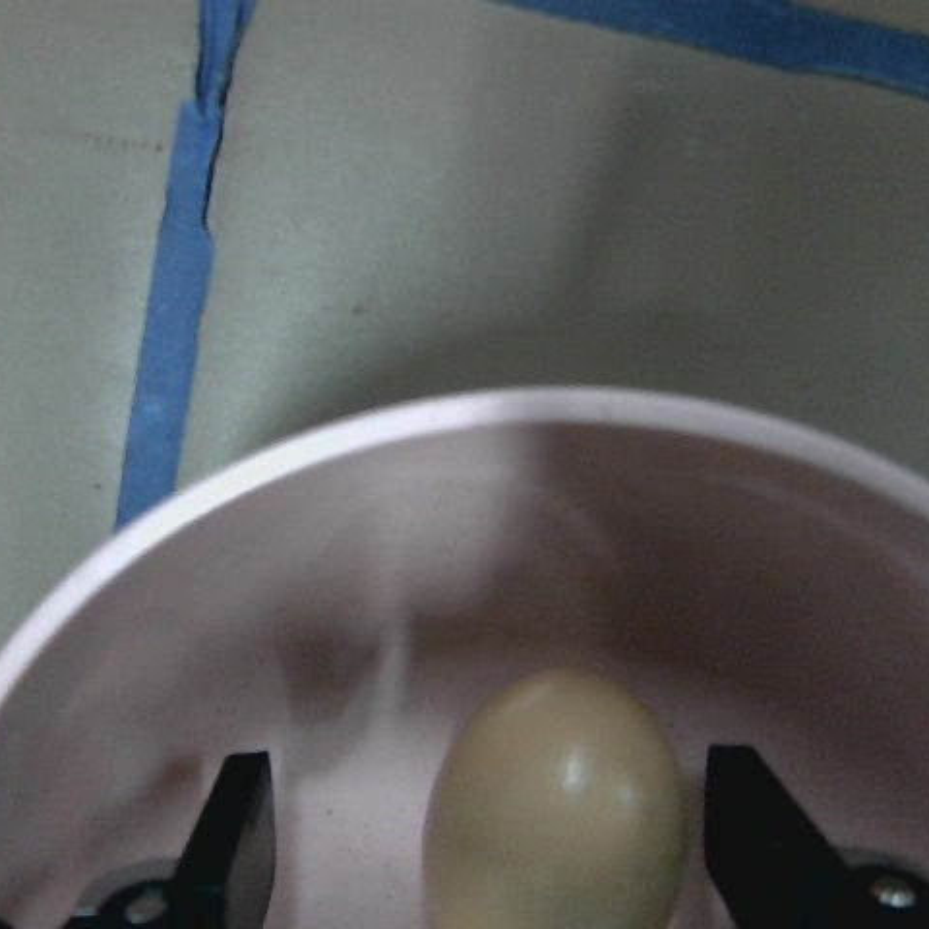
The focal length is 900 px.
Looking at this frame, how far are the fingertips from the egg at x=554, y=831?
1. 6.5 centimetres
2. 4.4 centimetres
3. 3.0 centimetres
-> 3.
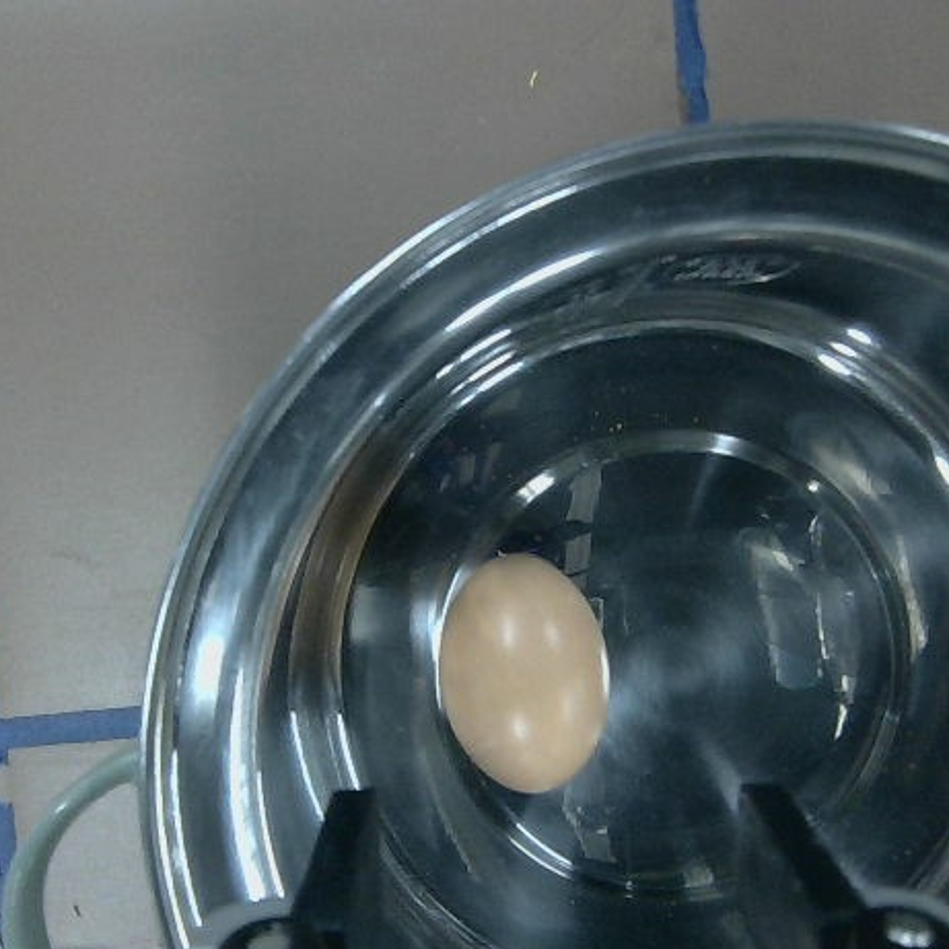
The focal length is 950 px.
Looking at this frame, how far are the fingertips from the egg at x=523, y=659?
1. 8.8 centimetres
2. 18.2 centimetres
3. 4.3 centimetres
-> 1.
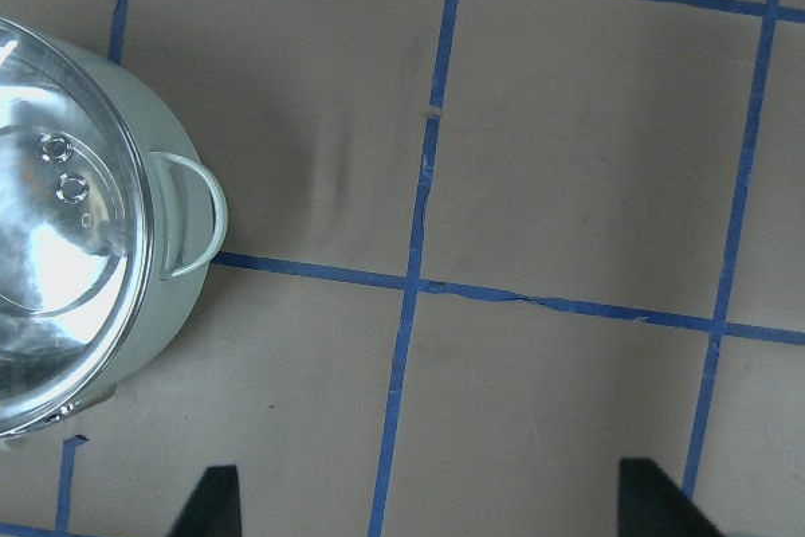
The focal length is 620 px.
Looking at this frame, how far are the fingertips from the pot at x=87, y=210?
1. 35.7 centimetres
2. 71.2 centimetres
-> 1.
